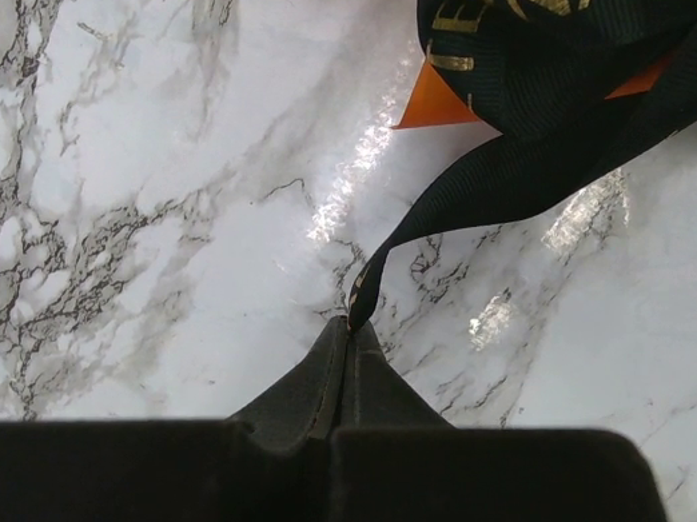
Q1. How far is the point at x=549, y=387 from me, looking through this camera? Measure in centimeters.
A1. Maybe 17.3cm.

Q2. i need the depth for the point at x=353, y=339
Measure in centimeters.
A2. Looks like 12.4cm.

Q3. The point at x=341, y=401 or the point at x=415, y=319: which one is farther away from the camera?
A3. the point at x=415, y=319

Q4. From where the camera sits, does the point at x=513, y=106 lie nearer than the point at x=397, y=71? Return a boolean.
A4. true

